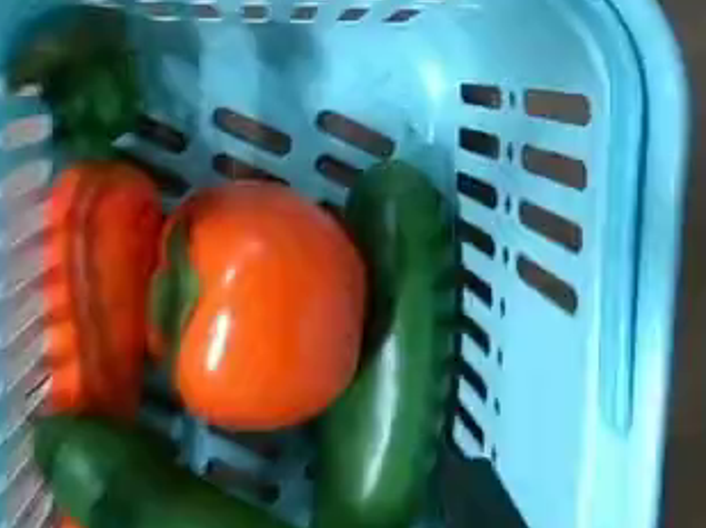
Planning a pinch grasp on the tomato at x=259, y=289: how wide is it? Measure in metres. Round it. 0.07 meters
